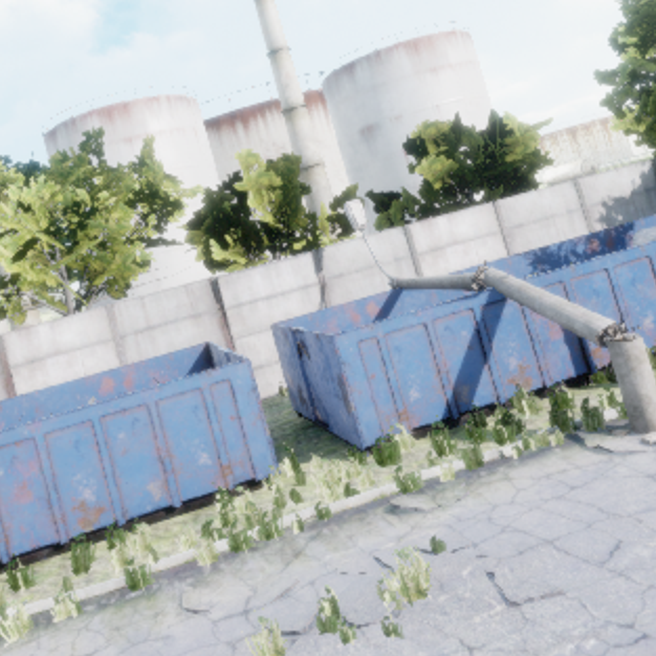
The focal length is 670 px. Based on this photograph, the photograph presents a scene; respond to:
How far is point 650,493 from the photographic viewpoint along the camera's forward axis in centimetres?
974

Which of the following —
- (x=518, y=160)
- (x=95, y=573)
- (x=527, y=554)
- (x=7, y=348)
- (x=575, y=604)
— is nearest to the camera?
(x=575, y=604)

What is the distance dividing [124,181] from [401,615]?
1673 centimetres

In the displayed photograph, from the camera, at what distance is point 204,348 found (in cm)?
1630

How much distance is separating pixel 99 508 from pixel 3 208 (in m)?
12.1

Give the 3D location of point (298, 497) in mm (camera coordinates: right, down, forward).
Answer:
(-590, 2703, 11670)

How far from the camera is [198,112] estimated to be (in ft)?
167

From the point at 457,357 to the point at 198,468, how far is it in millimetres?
5268

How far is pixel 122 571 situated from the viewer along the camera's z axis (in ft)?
34.2

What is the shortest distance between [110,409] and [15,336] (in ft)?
24.5

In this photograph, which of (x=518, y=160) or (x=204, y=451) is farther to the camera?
(x=518, y=160)

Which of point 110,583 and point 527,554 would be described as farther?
point 110,583

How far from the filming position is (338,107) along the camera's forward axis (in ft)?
188

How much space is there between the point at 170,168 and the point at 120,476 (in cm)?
3920

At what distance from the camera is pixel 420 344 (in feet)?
43.7

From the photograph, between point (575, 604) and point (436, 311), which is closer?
point (575, 604)

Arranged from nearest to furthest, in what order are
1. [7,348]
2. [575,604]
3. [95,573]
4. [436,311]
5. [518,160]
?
[575,604] < [95,573] < [436,311] < [7,348] < [518,160]

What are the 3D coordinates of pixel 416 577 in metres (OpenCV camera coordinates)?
(0.85, 2.65, 8.20)

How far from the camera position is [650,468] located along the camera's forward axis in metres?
10.4

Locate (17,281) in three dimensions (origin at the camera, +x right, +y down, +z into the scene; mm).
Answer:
(-11352, -1606, 22971)

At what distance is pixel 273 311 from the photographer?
1951 centimetres

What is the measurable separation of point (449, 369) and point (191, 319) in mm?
8120

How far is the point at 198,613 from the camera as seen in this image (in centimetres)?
884
